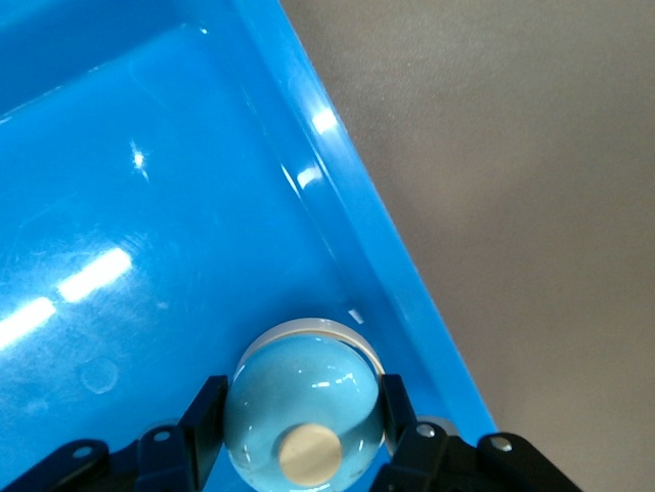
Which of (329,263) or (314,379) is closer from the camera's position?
(314,379)

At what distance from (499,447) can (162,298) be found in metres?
0.135

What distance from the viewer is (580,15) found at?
0.178 meters

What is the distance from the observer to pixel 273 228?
0.168 meters

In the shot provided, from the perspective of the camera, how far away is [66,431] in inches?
6.70

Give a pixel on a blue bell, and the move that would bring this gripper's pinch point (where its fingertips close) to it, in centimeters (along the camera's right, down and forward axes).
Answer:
(302,405), offset (0.2, -0.9, -3.6)

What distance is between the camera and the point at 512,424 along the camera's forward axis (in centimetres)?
19.7

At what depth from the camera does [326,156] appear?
0.142 meters

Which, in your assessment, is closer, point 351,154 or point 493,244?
point 351,154

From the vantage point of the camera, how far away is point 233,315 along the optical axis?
171 mm

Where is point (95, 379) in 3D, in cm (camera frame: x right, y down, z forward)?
(-10.0, 5.7, 16.8)

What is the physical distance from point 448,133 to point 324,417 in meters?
0.130

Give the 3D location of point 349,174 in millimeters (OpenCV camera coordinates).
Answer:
(7, -26, 144)

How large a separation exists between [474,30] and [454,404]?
0.528 feet

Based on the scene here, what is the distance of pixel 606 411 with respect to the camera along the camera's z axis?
0.202 m

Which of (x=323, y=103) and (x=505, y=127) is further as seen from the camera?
(x=505, y=127)

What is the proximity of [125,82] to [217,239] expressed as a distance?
7.2 centimetres

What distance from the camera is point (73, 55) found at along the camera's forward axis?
145 mm
